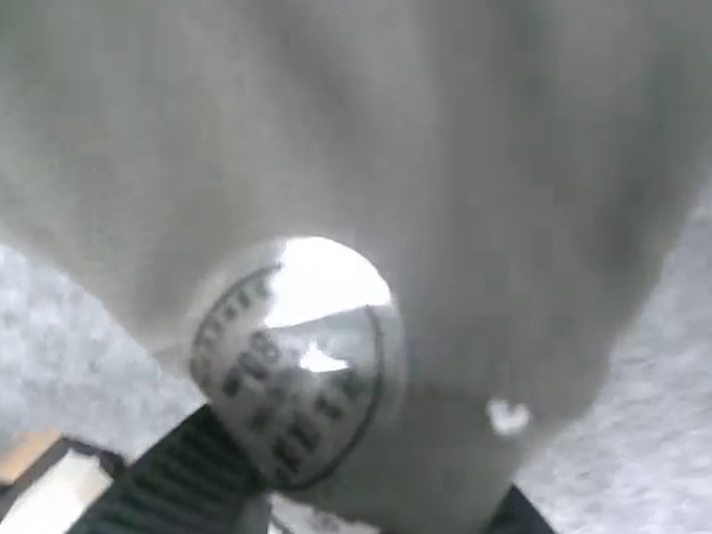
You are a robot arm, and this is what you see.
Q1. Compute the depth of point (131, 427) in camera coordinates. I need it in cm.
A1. About 18.9 centimetres

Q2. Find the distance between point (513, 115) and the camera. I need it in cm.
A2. About 10.4 centimetres

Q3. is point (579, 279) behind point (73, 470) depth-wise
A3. No

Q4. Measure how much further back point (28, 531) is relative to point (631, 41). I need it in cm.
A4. About 11.1 centimetres

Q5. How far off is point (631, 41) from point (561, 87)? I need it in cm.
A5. About 1.2 centimetres

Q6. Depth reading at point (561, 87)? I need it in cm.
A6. About 10.1 centimetres

